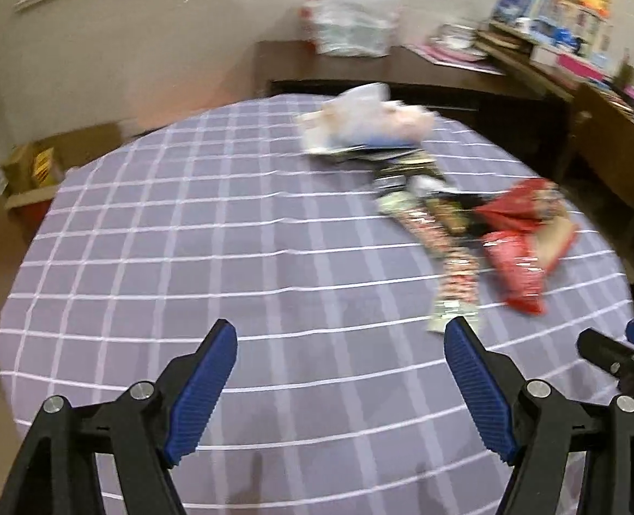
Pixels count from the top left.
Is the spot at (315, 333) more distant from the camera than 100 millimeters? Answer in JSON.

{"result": true}

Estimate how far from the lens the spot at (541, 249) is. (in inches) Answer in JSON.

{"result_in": 8.7}

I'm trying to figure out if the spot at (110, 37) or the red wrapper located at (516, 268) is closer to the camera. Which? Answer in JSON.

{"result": "red wrapper located at (516, 268)"}

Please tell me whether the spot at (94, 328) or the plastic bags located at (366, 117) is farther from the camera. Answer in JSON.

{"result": "plastic bags located at (366, 117)"}

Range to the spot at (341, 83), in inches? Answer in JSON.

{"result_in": 27.1}

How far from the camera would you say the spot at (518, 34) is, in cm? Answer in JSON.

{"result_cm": 83.8}

